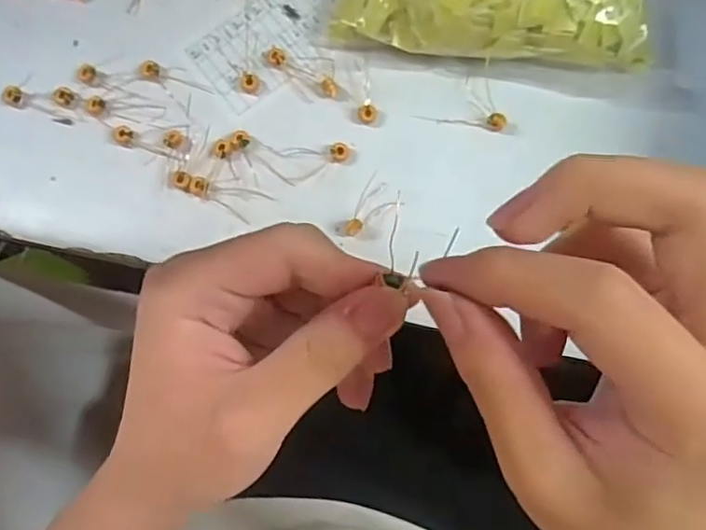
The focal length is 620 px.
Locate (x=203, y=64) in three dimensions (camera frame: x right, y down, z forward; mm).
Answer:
(-95, -128, 393)

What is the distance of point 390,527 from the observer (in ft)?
1.523

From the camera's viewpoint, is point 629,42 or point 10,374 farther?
point 10,374

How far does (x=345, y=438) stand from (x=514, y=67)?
10.85 inches

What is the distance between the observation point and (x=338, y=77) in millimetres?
380

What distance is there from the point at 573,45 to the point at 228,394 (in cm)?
29.6

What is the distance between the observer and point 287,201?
371 millimetres

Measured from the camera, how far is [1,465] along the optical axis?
39.5 centimetres

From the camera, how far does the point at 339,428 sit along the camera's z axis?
44.2cm

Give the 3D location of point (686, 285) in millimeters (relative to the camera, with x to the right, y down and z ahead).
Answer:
(81, 5, 150)

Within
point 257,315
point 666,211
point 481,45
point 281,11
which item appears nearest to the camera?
point 666,211

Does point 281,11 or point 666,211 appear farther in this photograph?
point 281,11

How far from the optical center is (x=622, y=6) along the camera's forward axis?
35.8 centimetres

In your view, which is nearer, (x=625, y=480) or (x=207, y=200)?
(x=625, y=480)

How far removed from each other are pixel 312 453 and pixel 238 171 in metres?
0.202

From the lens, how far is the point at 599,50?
0.369 m

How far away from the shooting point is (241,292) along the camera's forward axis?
0.196m

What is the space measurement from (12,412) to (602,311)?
1.307 ft

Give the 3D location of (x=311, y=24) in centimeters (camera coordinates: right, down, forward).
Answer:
(-2.7, -15.6, 40.1)

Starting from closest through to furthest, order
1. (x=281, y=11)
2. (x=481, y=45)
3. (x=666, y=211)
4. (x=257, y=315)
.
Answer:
(x=666, y=211) → (x=257, y=315) → (x=481, y=45) → (x=281, y=11)

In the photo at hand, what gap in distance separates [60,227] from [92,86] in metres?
0.091

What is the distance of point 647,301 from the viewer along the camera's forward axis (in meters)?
0.142

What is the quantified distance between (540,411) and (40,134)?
1.138 ft
